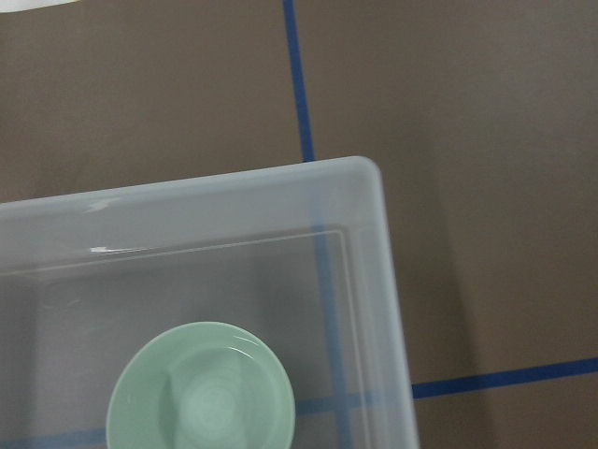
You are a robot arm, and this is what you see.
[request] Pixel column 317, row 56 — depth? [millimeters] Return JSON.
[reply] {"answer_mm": 396}
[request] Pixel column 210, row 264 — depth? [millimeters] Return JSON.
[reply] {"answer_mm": 345}
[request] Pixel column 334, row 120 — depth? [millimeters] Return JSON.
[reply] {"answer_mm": 378}
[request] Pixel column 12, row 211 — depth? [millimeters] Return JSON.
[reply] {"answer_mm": 261}
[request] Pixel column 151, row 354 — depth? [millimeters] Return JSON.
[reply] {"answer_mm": 306}
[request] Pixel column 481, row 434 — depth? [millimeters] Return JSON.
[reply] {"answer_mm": 304}
